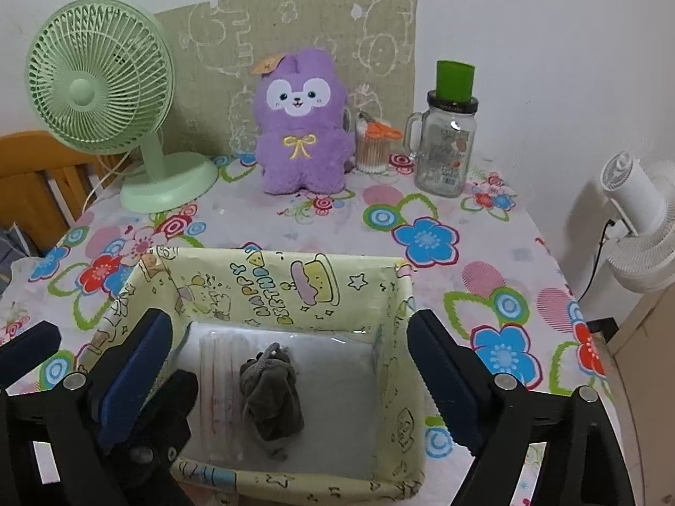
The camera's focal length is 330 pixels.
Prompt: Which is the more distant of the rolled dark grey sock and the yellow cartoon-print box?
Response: yellow cartoon-print box

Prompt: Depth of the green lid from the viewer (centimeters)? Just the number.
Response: 34.3

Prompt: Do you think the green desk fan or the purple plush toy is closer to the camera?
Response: green desk fan

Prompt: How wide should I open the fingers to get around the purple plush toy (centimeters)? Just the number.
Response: 12.7

